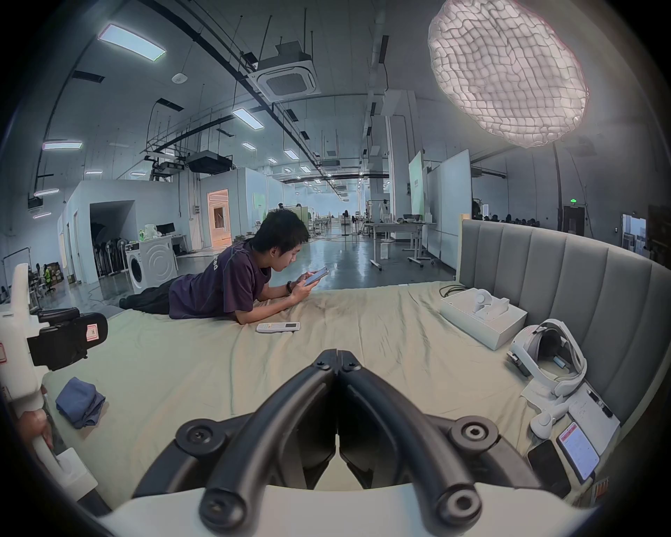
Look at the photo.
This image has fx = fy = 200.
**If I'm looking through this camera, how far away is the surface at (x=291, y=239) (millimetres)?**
Approximately 768 mm.

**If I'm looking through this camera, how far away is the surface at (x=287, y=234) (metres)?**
Approximately 0.76 m.

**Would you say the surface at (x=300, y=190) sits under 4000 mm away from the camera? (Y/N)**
N.

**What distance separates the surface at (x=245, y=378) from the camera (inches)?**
Approximately 17 in.

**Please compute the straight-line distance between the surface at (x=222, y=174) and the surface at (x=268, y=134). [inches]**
Approximately 93 in.

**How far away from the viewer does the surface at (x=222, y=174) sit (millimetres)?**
Approximately 6347 mm.

